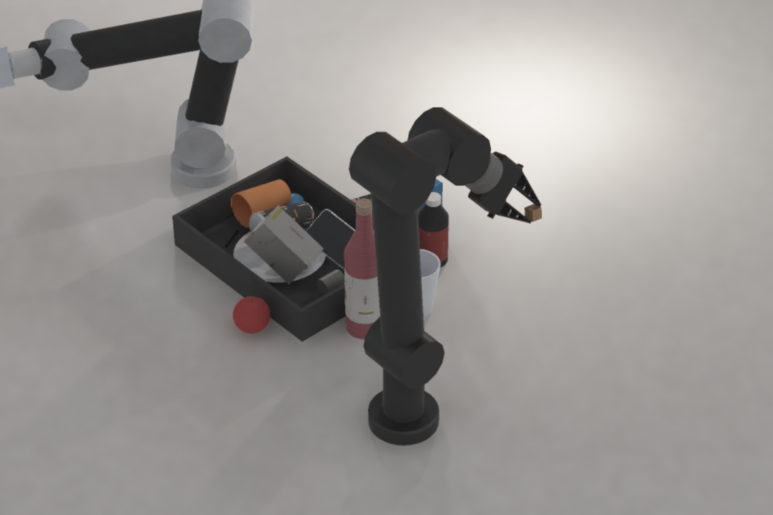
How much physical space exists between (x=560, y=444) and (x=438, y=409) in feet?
0.751

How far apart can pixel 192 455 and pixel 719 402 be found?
38.41 inches

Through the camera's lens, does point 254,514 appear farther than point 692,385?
No

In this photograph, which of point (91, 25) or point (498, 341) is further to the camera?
point (91, 25)

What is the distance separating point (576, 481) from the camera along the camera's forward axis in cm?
360.5

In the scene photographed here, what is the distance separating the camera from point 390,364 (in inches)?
140.52

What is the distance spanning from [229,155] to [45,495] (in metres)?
0.997

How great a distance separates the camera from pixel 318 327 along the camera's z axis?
390.9cm

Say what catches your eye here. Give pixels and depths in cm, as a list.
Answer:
- bottle [361,274]: 379.8 cm
- cup [259,199]: 409.5 cm

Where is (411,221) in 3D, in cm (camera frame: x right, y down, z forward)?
(4.2, -6.0, 337.8)

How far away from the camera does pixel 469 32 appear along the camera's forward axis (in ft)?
15.524

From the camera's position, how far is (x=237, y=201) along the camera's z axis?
4.135m

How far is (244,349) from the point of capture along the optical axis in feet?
12.723

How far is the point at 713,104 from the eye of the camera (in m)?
4.506

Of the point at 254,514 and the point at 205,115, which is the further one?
the point at 205,115

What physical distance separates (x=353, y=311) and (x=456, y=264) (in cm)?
30.6

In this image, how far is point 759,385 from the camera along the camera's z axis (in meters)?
3.797

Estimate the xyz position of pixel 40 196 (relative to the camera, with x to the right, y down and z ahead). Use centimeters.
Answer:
(-72.3, -12.7, 424.9)
